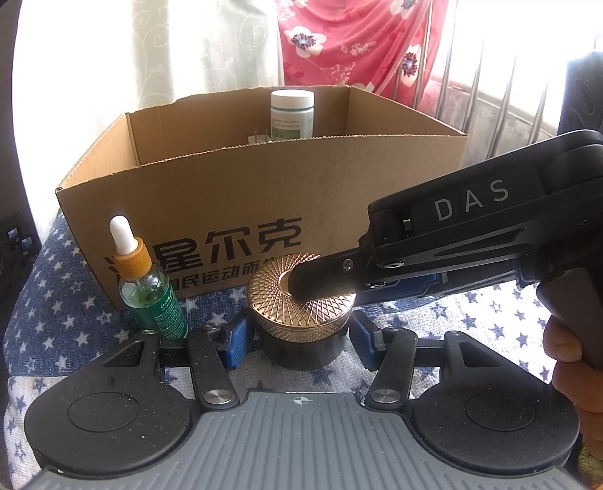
### Identify whichever of the spot at pixel (x=397, y=27) and the spot at pixel (x=232, y=32) lies farther from the camera.
spot at pixel (x=397, y=27)

### between the spot at pixel (x=285, y=155) and the spot at pixel (x=363, y=220) which is further from camera
spot at pixel (x=363, y=220)

### Relative to the camera, is the spot at pixel (x=291, y=101) nearer than the spot at pixel (x=424, y=121)? (yes/no)
no

### Give me the depth of the spot at pixel (x=279, y=159). Give it in inches. Just the number.
6.2

### Please compute the straight-line distance between the spot at pixel (x=285, y=155) and the spot at pixel (x=424, y=121). Give it in inches. Just the number.
6.4

### Estimate, in the real 3D scene, the distance from the spot at pixel (x=363, y=220) to the spot at pixel (x=291, y=101). Give it in inches. Just the number.
6.6

### If you measured straight from the spot at pixel (x=279, y=159) to the spot at pixel (x=397, y=27) with a ruler, what would you get? Give it in inches. Just the number.
48.0

